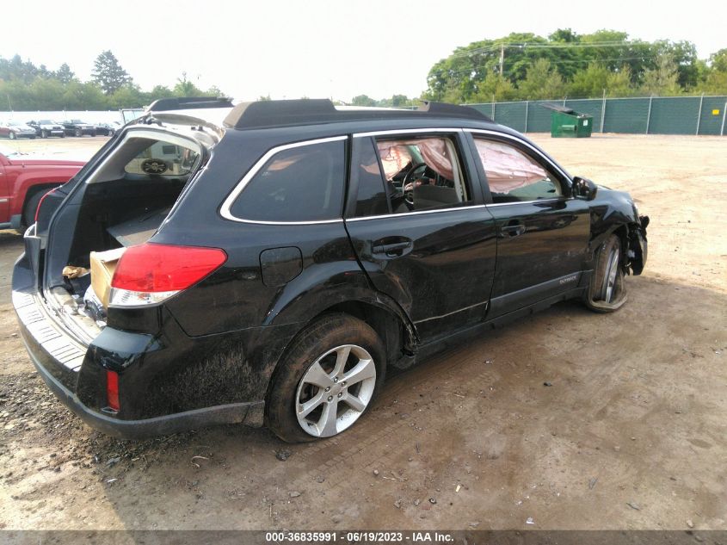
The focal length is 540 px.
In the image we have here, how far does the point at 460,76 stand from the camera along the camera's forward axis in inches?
3105

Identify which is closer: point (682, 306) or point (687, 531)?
point (687, 531)

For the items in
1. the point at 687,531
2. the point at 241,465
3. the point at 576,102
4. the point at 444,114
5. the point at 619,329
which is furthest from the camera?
the point at 576,102

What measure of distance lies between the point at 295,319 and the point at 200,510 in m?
0.98

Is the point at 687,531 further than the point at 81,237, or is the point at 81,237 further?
the point at 81,237

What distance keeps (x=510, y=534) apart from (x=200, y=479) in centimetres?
151

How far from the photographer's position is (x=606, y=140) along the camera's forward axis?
96.6 ft

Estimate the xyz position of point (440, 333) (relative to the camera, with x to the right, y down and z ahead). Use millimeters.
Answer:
(489, 390, 3420)

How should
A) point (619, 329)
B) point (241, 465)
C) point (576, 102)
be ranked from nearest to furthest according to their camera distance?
point (241, 465), point (619, 329), point (576, 102)

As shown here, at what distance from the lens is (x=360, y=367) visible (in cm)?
299

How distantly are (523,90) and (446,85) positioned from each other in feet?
96.3

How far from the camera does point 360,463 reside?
2793 millimetres

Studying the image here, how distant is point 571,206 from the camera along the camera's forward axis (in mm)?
4129

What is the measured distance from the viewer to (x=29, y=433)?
301 centimetres

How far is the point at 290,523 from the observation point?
2.40 metres

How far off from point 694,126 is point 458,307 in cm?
3762

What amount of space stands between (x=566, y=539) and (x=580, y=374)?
5.29 ft

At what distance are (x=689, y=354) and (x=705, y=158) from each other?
666 inches

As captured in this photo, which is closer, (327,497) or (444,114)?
(327,497)

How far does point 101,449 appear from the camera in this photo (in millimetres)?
2883

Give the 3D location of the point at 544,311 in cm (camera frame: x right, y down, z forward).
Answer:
(165, 35, 488)

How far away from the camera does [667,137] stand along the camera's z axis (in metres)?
32.5

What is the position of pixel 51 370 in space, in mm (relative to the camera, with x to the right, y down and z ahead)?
(-1534, 482, 2629)
